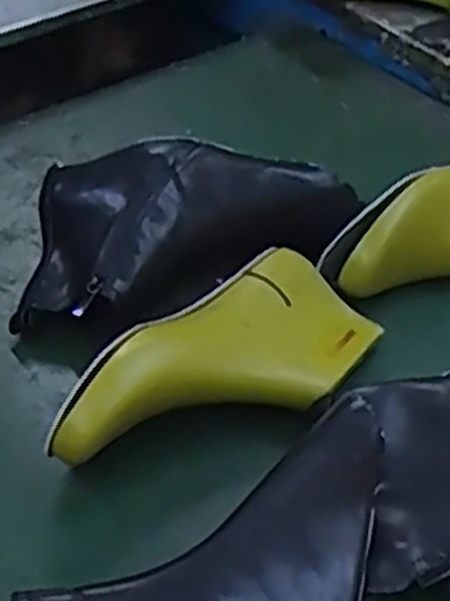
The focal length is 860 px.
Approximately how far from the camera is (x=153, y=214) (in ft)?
2.128

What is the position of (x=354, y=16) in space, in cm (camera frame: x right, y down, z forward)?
(14.7, -32.3, 101.1)

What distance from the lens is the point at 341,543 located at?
18.67 inches

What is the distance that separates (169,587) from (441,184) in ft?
1.286

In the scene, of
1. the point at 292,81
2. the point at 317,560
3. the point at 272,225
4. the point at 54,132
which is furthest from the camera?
the point at 292,81

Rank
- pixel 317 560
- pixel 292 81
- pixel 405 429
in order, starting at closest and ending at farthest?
pixel 317 560 → pixel 405 429 → pixel 292 81

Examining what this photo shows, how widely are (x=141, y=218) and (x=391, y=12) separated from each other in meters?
0.506

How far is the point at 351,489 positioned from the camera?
1.608ft

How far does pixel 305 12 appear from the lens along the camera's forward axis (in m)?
1.024

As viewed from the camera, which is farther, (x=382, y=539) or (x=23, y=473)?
(x=23, y=473)

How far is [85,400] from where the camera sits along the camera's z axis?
0.513 meters

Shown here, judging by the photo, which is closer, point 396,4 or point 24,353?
point 24,353

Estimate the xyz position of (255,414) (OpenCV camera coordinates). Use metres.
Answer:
(0.020, 0.076, 0.573)

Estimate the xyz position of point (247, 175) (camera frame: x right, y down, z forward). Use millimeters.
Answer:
(17, -97, 678)

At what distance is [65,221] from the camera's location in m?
0.667

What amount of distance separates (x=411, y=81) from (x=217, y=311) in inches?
19.33

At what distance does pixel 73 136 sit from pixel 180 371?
392 millimetres

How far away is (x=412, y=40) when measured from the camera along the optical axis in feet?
3.114

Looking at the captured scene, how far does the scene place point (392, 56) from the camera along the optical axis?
0.968 meters

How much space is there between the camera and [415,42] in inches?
37.34

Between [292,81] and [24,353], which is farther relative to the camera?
[292,81]

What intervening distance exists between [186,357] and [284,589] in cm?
16.3
